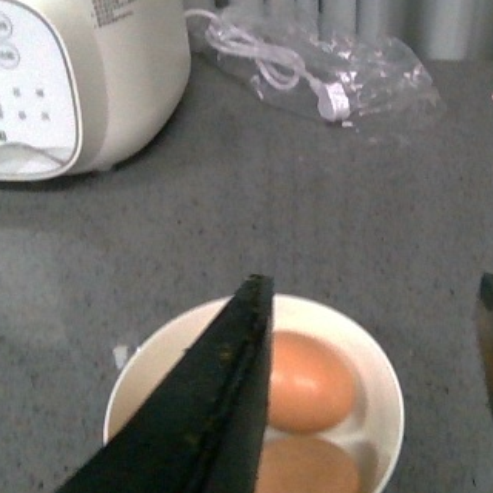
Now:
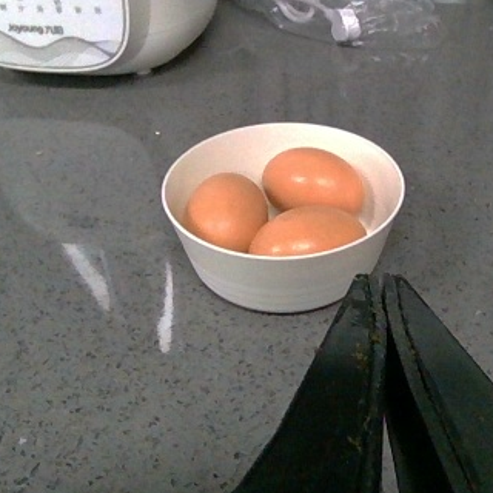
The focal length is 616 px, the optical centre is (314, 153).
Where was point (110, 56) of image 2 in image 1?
[62, 164]
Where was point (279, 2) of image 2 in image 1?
[261, 65]
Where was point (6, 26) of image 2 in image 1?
out of view
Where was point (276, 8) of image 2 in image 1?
[257, 75]
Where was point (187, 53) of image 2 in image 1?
[155, 136]
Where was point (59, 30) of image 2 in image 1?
[1, 135]
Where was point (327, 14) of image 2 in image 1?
[313, 86]
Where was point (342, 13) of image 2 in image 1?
[330, 90]
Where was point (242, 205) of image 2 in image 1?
hidden
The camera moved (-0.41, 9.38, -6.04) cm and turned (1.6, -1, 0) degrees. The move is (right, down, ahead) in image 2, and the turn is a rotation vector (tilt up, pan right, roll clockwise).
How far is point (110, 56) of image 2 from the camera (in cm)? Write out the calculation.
In image 1: (62, 164)
Lens distortion: small
With the camera's turn undone = (62, 164) rotated by (-1.6, 1, 0) degrees = (74, 181)
Shift in y = 181 - 56 = 125 px
Pixels from centre = 181 - 153 = 28 px
Depth = (focal length * move down - pixels from centre * move ahead) / shift = (616 * 9.38 - 28 * (-6.04)) / 125 = (5778.08 - (-169.12)) / 125 = 5947.2 / 125 = 47.6 cm
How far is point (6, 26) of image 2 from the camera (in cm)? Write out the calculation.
In image 1: out of view, so can't triangulate
Estimated depth: about 47.1 cm
